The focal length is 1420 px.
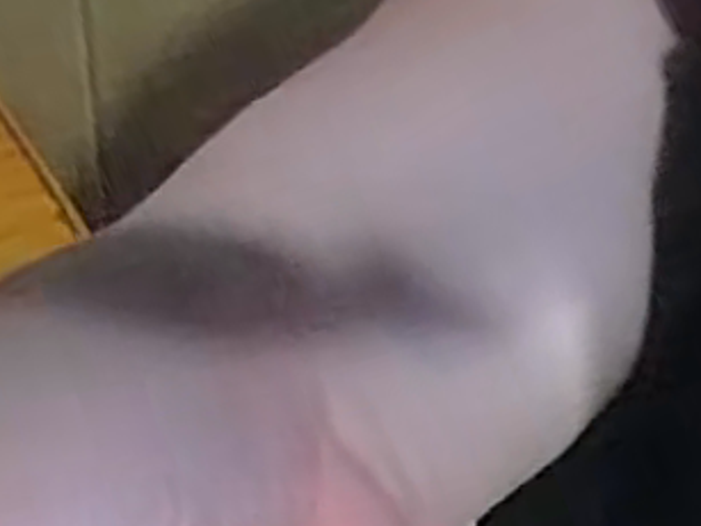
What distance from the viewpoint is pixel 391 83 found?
0.260 meters

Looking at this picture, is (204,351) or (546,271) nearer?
(204,351)

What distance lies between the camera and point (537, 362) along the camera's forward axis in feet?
0.786

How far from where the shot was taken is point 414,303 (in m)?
0.212

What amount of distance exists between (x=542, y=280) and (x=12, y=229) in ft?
0.506

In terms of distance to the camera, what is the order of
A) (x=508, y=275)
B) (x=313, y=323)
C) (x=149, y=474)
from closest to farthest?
(x=149, y=474) → (x=313, y=323) → (x=508, y=275)

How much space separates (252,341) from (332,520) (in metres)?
0.027

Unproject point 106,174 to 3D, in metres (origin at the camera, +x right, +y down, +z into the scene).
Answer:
(-0.105, -0.038, 0.604)

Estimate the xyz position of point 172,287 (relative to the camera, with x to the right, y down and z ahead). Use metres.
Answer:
(-0.023, 0.003, 0.182)

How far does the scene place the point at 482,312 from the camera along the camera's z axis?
0.742ft

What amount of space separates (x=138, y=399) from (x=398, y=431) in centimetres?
5.2

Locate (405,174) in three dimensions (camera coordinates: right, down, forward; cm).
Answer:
(0.9, -1.5, 23.6)

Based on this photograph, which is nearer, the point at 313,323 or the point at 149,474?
the point at 149,474

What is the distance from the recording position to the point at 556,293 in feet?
0.796

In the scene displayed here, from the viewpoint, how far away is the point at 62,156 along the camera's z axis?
23.33 inches

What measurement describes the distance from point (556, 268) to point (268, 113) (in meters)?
0.055

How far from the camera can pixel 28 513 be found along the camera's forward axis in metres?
0.151

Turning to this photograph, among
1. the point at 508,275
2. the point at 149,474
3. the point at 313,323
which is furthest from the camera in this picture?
the point at 508,275

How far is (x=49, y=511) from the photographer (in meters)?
0.153

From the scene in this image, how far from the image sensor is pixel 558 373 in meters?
0.244

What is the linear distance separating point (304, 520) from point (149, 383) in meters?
0.030

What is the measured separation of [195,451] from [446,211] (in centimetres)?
7.9
